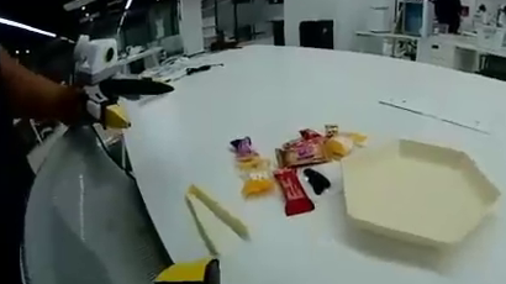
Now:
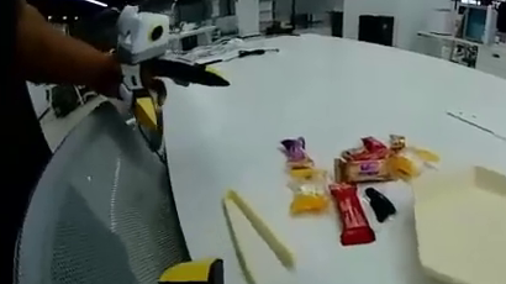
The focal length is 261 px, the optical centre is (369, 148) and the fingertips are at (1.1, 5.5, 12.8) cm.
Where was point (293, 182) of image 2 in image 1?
[243, 173]
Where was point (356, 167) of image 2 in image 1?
[294, 153]
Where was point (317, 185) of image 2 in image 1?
[263, 172]
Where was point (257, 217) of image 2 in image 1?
[215, 204]
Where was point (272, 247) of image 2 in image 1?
[230, 225]
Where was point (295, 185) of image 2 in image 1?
[245, 175]
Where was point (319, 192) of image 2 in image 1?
[264, 176]
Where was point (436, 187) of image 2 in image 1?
[362, 160]
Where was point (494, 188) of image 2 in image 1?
[417, 156]
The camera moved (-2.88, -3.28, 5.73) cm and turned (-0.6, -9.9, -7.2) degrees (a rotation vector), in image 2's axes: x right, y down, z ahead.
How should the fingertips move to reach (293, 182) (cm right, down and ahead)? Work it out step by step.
In image 1: (243, 173)
Lens distortion: noticeable, but triangulation still works here
Corrected for the turn = (243, 173) rotated by (0.6, 9.9, 7.2) degrees = (293, 156)
Shift in y = 156 - 182 = -26 px
Pixels from centre = 156 - 148 = 8 px
Depth = (focal length × move down - pixels from centre × move ahead) / shift = (261 × (-3.28) - 8 × 5.73) / (-26) = (-856.08 - 45.84) / (-26) = -901.92 / (-26) = 34.7 cm
Right of the camera ≈ -10.6 cm
Down from the camera ≈ 4.7 cm
From the fingertips = (right, down, depth) - fingertips = (-10.6, 4.7, 34.7) - (1.1, 5.5, 12.8) = (-11.7, -0.8, 21.9) cm
Would closing now pinch that exact spot? no
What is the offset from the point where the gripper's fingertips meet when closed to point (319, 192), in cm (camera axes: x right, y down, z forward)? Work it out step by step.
In image 1: (264, 176)
Lens distortion: small
Corrected for the turn = (264, 176) rotated by (0.6, 9.9, 7.2) degrees = (311, 162)
Shift in y = 162 - 192 = -30 px
Pixels from centre = 162 - 148 = 14 px
Depth = (focal length × move down - pixels from centre × move ahead) / shift = (261 × (-3.28) - 14 × 5.73) / (-30) = (-856.08 - 80.22) / (-30) = -936.3 / (-30) = 31.2 cm
Right of the camera ≈ -6.2 cm
Down from the camera ≈ 5.4 cm
From the fingertips = (right, down, depth) - fingertips = (-6.2, 5.4, 31.2) - (1.1, 5.5, 12.8) = (-7.3, -0.1, 18.4) cm
Would closing now pinch that exact spot? no
